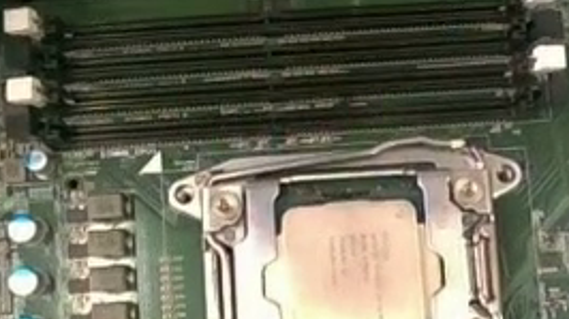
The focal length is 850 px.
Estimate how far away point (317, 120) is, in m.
0.249
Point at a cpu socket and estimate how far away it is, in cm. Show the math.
Location: (354, 300)
Edges: (206, 293), (496, 267)
Apparent span = sqrt((496 - 206)^2 + (293 - 267)^2) = 291 px
Physical span ≈ 8.2 cm
Distance from the camera = focal length * physical span / apparent span = 850 * 8.2 / 291 = 24.0 cm
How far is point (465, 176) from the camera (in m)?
0.245
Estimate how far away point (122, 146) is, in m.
0.248
